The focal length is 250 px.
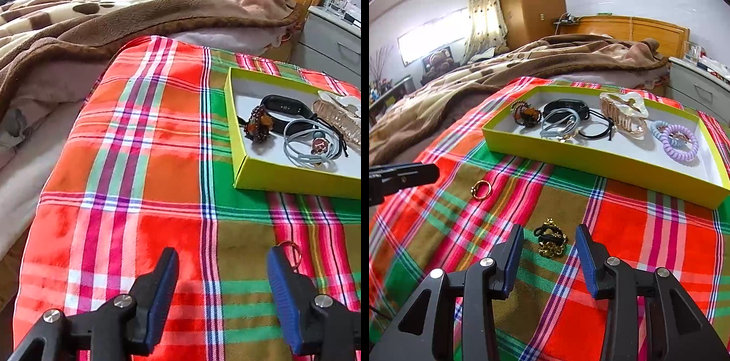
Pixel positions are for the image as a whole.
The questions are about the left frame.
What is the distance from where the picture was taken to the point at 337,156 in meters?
0.225

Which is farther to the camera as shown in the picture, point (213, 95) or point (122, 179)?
point (213, 95)

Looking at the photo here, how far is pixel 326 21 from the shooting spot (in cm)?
65.5

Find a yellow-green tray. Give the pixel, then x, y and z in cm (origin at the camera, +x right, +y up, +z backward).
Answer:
(326,189), at (12.1, -0.6, -18.1)

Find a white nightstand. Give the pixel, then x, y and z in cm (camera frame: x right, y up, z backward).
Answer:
(346, 46), at (58.7, 51.6, -66.4)

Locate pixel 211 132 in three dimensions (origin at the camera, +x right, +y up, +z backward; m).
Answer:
(0.029, 0.045, -0.227)

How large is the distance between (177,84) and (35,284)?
0.238 metres

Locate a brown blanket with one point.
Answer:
(24, 25)

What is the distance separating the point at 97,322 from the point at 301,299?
0.071 m

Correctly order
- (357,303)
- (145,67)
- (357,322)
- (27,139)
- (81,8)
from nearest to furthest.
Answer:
(357,322)
(357,303)
(145,67)
(27,139)
(81,8)

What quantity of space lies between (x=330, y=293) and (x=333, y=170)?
0.127 metres

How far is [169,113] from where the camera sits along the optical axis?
23.7cm

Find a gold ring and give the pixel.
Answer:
(290, 250)

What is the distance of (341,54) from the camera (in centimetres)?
69.9

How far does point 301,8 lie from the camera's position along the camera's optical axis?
0.716 m

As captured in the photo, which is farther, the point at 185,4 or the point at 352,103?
the point at 185,4

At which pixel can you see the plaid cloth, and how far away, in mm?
(153, 163), 195 mm

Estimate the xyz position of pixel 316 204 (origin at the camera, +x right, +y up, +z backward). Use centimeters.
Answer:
(11.4, -2.1, -18.6)

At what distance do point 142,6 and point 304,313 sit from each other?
0.551m

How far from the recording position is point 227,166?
0.660 ft

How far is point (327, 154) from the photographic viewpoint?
20.0 centimetres

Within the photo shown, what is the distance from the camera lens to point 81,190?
0.562 ft
